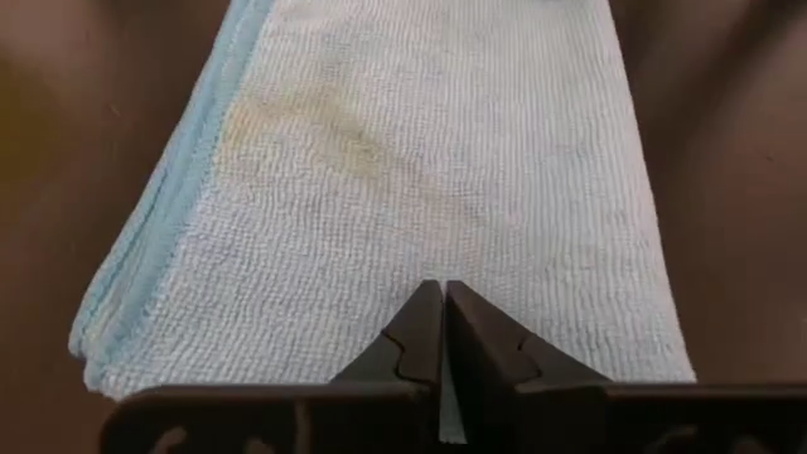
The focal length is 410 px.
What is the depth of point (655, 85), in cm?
15.5
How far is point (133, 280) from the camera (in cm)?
10.9
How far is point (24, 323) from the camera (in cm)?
10.9
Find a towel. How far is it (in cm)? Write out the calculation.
Pixel: (405, 146)
Opposite edges: (142, 200), (649, 184)
Size in the image = √((649 - 142)² + (200 - 184)²) = 507 px
Physical size ≈ 15.8 cm
Distance = focal length × physical size / size in the image = 410 × 15.8 / 507 = 12.8 cm
